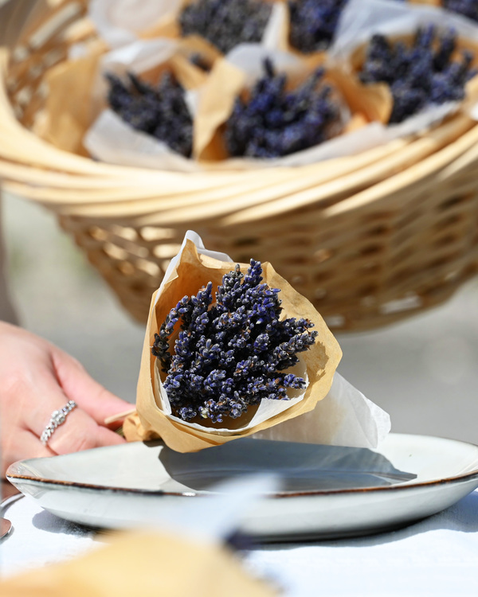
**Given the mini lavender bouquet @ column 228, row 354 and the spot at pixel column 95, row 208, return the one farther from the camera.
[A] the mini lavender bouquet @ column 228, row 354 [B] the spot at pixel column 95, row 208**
[B]

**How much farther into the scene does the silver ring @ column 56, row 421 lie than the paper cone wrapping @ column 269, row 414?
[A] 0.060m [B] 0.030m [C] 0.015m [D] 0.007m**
[A]

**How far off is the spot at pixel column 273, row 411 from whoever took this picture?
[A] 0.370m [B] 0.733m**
[A]

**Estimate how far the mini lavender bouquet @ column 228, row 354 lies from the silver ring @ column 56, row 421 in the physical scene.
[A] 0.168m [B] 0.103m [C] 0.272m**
[B]

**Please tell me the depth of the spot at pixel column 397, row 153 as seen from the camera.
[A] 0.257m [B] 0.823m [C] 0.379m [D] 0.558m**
[D]

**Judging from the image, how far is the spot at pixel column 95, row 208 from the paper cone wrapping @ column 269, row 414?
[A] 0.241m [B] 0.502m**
[A]

